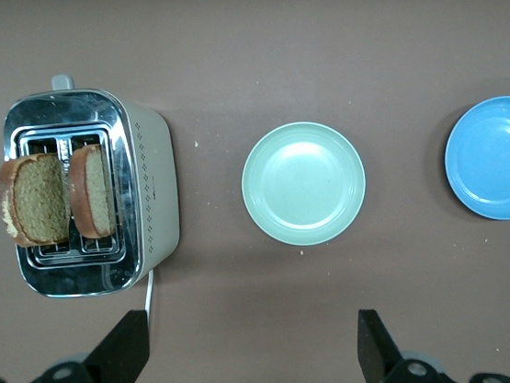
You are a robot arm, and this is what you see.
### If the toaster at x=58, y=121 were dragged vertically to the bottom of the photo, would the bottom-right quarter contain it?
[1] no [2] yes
1

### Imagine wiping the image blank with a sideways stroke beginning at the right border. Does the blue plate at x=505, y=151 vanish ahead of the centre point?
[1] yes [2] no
1

